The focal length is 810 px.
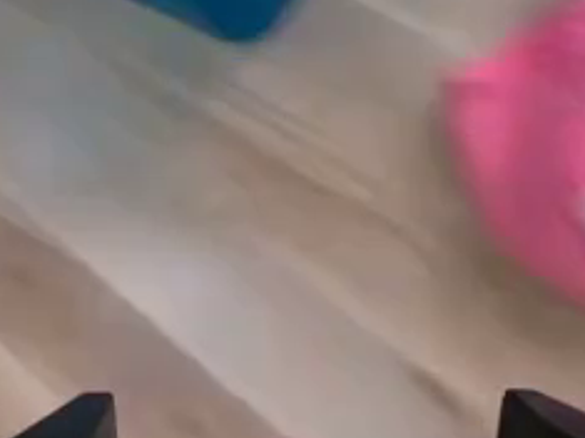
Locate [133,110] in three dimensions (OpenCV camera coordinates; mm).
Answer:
(-62, -41, 313)

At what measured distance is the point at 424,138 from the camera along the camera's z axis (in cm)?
27.4

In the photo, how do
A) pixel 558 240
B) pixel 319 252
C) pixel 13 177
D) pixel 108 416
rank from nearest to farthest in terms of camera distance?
pixel 108 416 < pixel 558 240 < pixel 319 252 < pixel 13 177

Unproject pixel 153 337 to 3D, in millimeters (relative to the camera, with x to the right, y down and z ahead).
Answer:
(-49, 42, 281)

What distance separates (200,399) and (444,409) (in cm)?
8.1

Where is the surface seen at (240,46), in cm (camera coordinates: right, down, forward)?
(-2.0, -6.4, 30.7)

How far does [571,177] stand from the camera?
0.747ft

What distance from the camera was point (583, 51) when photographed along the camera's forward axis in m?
0.242

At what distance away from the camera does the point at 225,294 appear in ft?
0.911

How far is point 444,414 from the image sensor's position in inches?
9.61

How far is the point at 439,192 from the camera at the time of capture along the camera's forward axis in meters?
0.267

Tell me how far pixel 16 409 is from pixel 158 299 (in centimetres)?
6.8

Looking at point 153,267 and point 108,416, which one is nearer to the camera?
point 108,416

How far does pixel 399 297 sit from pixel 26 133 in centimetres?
16.8

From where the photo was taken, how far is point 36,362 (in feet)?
0.958

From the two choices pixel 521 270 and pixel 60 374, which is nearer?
pixel 521 270

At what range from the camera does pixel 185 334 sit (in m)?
0.278

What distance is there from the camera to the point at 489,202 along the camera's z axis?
24.9 centimetres

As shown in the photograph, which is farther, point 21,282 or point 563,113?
point 21,282

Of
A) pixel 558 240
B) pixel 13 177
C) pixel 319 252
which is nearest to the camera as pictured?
pixel 558 240

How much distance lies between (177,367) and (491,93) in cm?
13.5

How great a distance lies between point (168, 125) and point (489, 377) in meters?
0.148

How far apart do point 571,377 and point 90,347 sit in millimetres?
162
